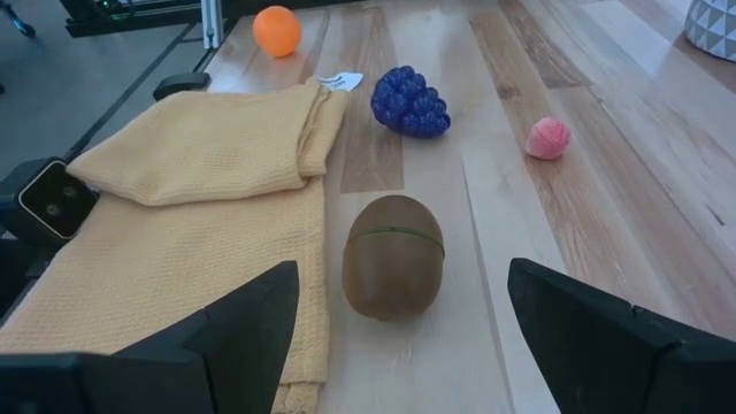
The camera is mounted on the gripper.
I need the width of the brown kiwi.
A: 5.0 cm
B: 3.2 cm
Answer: A
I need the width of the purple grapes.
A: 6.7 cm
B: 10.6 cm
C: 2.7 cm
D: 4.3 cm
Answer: D
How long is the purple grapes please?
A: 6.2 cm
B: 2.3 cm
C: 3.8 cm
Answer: A
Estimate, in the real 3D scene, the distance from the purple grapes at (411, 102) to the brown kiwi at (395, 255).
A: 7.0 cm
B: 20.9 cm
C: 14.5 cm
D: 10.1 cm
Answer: C
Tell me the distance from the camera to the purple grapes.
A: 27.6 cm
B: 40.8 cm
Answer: A
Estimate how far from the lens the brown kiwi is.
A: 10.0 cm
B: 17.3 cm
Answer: B
